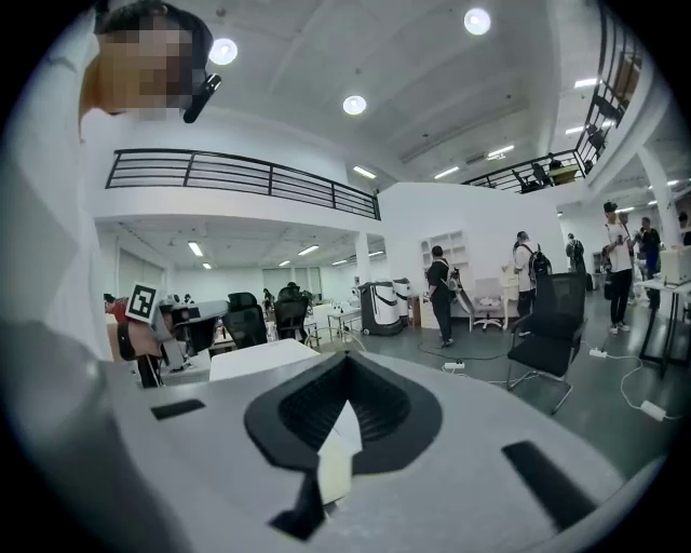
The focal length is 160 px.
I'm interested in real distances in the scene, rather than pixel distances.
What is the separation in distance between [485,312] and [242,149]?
6.013 m

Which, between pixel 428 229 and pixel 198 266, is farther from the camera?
pixel 198 266

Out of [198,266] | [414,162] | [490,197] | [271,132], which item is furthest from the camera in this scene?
[414,162]

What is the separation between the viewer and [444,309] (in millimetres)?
2322

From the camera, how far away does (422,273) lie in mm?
3593

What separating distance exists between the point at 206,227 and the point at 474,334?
5.512 m

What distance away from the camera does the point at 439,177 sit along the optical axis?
6.324 metres

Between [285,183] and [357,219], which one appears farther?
[357,219]

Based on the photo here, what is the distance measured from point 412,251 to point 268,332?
3623 mm

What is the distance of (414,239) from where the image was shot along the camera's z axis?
3781 millimetres

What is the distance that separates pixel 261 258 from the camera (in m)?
5.637

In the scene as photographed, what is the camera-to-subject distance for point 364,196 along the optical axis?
462.2 centimetres

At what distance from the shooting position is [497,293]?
2411 mm

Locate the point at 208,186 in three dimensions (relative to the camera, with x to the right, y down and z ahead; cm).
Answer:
(-248.2, -153.4, 218.4)

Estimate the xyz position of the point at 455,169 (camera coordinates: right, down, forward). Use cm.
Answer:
(468.2, -447.0, 559.6)

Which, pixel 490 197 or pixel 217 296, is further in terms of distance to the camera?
pixel 217 296

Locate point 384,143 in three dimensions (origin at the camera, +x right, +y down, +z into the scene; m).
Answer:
(1.357, -4.653, 4.891)

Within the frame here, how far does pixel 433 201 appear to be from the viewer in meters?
3.341

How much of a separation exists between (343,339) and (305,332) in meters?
1.597

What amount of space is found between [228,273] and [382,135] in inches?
307.32

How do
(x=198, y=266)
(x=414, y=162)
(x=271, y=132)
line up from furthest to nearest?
(x=414, y=162) > (x=198, y=266) > (x=271, y=132)

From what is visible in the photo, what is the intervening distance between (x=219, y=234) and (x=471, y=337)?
556.0cm

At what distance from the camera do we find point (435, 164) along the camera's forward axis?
5.873m
